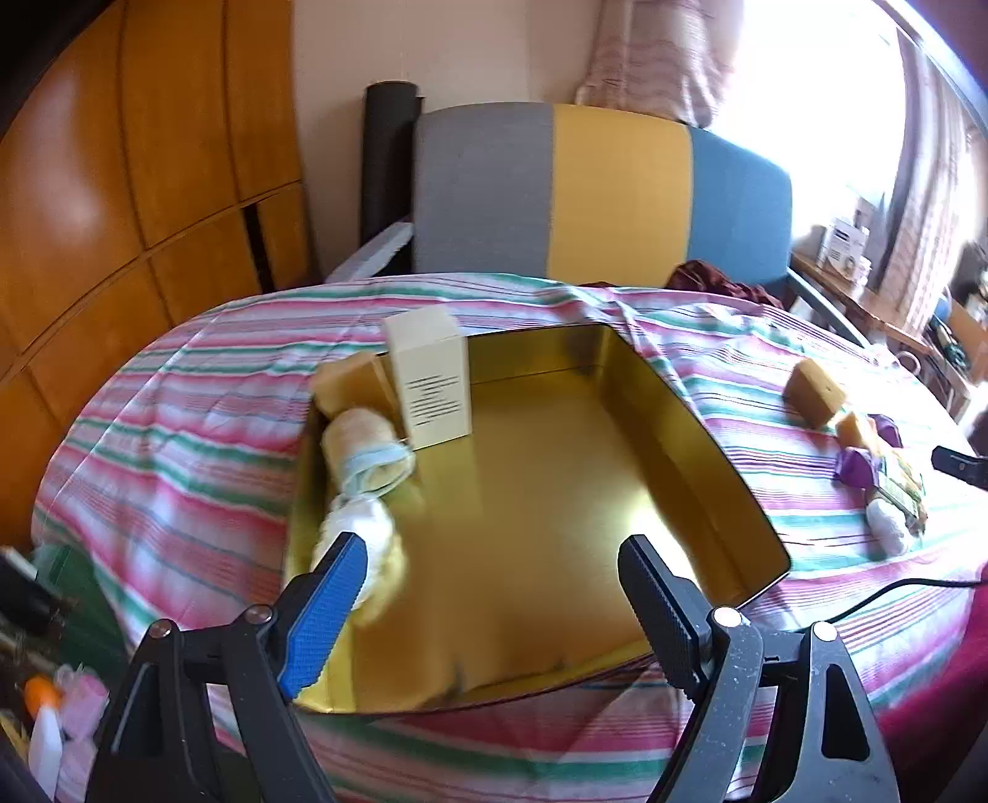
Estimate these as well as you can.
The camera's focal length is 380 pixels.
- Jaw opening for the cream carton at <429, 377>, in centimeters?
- ~5.5 centimeters
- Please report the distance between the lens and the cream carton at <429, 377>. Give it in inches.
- ~10.4 inches
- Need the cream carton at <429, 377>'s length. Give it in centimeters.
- ~10.8 centimeters
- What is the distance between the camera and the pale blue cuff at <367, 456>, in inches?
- ~9.8 inches
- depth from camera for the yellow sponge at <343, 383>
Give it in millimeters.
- ~285 millimeters
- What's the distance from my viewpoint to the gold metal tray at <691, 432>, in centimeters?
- ~25.4 centimeters
